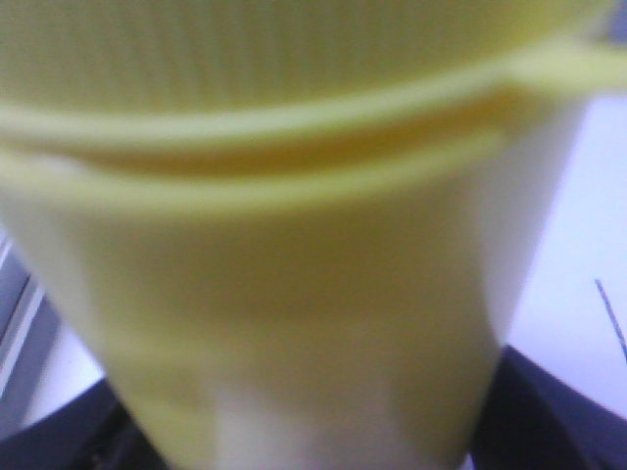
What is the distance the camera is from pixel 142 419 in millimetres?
71

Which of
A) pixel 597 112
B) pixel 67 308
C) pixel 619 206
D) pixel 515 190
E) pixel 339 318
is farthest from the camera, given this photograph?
pixel 597 112

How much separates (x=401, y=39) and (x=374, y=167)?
29 millimetres

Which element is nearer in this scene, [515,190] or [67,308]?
[67,308]

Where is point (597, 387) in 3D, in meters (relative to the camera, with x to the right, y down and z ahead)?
(0.101, 0.058, 0.171)

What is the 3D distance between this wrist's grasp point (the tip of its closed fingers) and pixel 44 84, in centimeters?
9.5

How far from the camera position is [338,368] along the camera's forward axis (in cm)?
7.9

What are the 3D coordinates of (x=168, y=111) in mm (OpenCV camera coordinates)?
(-26, -20, 88)

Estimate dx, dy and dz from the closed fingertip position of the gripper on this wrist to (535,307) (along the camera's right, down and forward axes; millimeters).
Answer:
(86, 1, 76)

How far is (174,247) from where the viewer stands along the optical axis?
69 mm

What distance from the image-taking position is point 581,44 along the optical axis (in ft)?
0.501

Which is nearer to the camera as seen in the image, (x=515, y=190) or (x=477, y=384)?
(x=477, y=384)

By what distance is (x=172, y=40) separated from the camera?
84mm

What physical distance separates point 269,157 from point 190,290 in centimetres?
2.6

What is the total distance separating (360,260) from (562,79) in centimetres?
11.0

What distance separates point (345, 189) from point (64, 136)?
81 millimetres

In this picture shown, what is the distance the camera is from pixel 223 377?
8.6 centimetres

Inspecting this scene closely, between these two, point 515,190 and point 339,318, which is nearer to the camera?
point 339,318

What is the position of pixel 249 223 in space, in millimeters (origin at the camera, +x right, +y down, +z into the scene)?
(-9, 0, 70)

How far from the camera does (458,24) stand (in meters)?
0.103

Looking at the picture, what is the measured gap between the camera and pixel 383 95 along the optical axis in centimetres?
9.4

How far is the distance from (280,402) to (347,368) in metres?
0.012

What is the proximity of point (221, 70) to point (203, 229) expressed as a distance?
0.031m

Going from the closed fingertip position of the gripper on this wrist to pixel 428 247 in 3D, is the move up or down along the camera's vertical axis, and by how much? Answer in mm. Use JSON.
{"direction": "up", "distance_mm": 27}

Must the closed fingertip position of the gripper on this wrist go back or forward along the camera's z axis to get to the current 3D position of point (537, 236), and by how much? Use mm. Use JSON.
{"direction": "forward", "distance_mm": 67}

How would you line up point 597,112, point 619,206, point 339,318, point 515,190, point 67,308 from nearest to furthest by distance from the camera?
1. point 339,318
2. point 67,308
3. point 515,190
4. point 619,206
5. point 597,112

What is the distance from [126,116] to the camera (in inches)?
4.40
